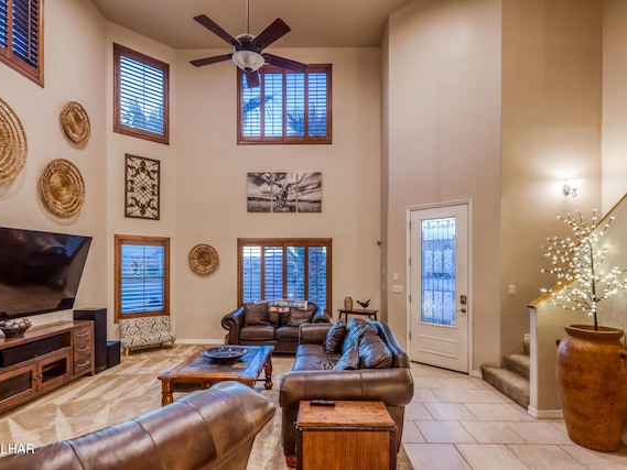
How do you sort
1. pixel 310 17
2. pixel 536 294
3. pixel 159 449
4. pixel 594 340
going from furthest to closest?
pixel 310 17
pixel 536 294
pixel 594 340
pixel 159 449

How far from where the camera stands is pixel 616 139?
441 cm

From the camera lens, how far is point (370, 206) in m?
6.72

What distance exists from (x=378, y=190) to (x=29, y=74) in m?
5.59

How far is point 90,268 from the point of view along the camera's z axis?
17.8 feet

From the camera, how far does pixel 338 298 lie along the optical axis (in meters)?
6.65

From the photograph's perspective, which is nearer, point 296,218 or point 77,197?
point 77,197

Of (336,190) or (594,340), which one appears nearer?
(594,340)

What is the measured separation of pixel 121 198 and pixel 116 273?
133 cm

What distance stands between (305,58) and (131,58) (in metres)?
3.28

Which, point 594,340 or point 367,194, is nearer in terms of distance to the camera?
point 594,340

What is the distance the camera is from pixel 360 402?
2.48m

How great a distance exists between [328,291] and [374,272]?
95 centimetres

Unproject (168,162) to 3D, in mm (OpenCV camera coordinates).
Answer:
(-2856, -1427, 6622)

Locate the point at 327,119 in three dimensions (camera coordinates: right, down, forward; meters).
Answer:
(0.28, -2.31, 6.79)

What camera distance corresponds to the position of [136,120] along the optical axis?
6.25 meters

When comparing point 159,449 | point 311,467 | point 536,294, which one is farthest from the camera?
point 536,294

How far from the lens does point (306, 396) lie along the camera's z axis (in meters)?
2.53

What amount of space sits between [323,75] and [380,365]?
5.97 m

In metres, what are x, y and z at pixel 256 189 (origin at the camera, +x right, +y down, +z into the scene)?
(-1.14, -0.90, 6.73)

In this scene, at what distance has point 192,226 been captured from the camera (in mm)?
6703

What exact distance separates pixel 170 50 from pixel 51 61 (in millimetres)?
2495

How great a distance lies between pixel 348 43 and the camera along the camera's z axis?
6710 millimetres
